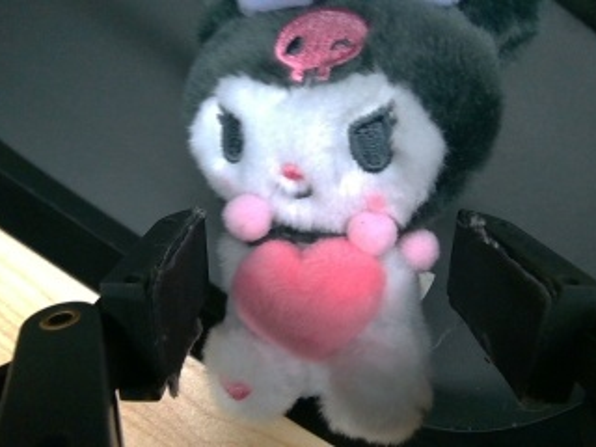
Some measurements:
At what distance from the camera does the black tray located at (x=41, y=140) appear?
13 centimeters

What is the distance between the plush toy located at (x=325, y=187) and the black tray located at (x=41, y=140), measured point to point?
10 centimeters

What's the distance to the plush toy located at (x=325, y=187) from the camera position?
8 centimeters

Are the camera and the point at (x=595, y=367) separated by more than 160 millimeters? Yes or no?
No

